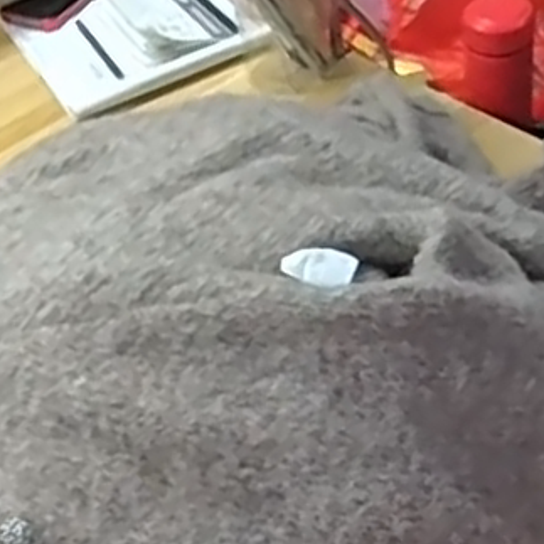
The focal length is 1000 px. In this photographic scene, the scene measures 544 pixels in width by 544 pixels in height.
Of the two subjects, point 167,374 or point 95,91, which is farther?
point 95,91

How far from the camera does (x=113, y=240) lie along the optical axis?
532mm

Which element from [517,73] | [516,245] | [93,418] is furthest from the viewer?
[517,73]

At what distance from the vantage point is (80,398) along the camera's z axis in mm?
468

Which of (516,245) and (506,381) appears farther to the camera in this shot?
(516,245)

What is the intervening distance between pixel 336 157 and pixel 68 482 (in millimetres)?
267

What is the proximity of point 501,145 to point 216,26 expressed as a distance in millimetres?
335

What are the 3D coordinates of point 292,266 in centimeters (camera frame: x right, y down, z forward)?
(1.1, -0.2, 51.9)

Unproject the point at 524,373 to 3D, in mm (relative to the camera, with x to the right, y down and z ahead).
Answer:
(128, 51, 495)

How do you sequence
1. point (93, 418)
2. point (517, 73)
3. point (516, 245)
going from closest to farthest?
1. point (93, 418)
2. point (516, 245)
3. point (517, 73)

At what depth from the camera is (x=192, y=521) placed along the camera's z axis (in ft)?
1.493

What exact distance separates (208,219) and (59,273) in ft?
0.280

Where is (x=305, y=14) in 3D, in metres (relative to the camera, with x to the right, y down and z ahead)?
(0.032, -0.227, 0.915)

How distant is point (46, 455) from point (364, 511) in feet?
0.491

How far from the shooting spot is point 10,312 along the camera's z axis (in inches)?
19.57

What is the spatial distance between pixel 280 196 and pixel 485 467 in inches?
7.39

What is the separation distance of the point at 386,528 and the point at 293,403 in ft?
0.242

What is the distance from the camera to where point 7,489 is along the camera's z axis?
1.531ft

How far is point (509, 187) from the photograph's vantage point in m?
0.710

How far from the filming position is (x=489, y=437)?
1.610 feet

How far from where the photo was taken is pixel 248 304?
1.574ft

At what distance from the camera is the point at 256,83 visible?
941 mm

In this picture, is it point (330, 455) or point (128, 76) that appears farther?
point (128, 76)
